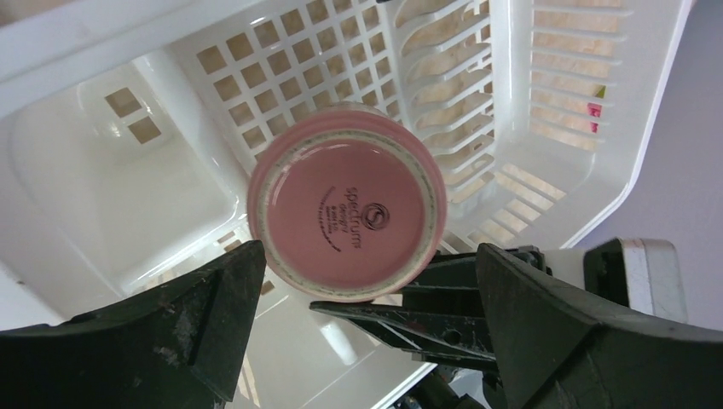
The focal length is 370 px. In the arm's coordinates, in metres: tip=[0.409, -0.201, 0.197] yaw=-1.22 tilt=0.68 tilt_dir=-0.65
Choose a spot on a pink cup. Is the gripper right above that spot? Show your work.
Pink cup: at (347, 200)
Going straight down, the gripper lands at: (348, 235)
Gap right in the picture ~ 0.002 m
Gap up in the picture ~ 0.015 m
Picture right, in the arm's axes = (cos(yaw), sin(yaw)) = (cos(-1.22), sin(-1.22)) = (0.344, -0.939)
Picture up, in the arm's axes = (-sin(yaw), cos(yaw)) = (0.939, 0.344)
Move = gap right * picture right + gap up * picture up = 0.002 * (0.344, -0.939) + 0.015 * (0.939, 0.344) = (0.015, 0.003) m
Goal = tip + move = (0.409, -0.201) + (0.015, 0.003) = (0.424, -0.198) m
Length of the move = sqrt(0.015**2 + 0.003**2) = 0.015 m
Lined up (within 0.02 m)? 0.015 < 0.02, so yes
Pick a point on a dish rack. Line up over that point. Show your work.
Dish rack: at (136, 117)
Going straight down, the gripper lands at: (348, 235)
Gap right in the picture ~ -0.060 m
Gap up in the picture ~ 0.024 m
Picture right, in the arm's axes = (cos(yaw), sin(yaw)) = (cos(-1.22), sin(-1.22)) = (0.344, -0.939)
Picture up, in the arm's axes = (-sin(yaw), cos(yaw)) = (0.939, 0.344)
Move = gap right * picture right + gap up * picture up = -0.060 * (0.344, -0.939) + 0.024 * (0.939, 0.344) = (0.002, 0.065) m
Goal = tip + move = (0.409, -0.201) + (0.002, 0.065) = (0.411, -0.136) m
Length of the move = sqrt(0.002**2 + 0.065**2) = 0.065 m
Lined up before moving (within 0.02 m)? 0.065 >= 0.02, so no
